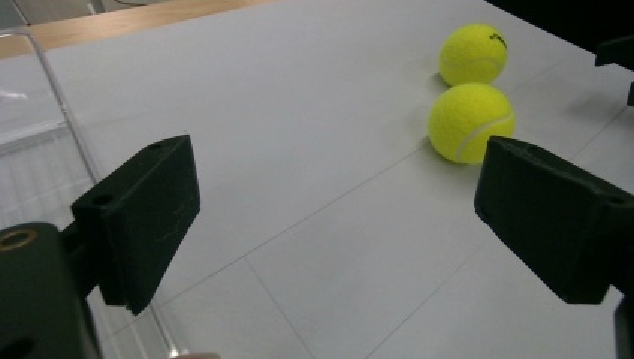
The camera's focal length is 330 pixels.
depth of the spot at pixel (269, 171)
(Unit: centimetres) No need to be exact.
About 26 centimetres.

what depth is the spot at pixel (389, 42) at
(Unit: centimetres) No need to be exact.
About 41 centimetres.

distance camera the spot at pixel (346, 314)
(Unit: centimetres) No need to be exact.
About 19 centimetres.

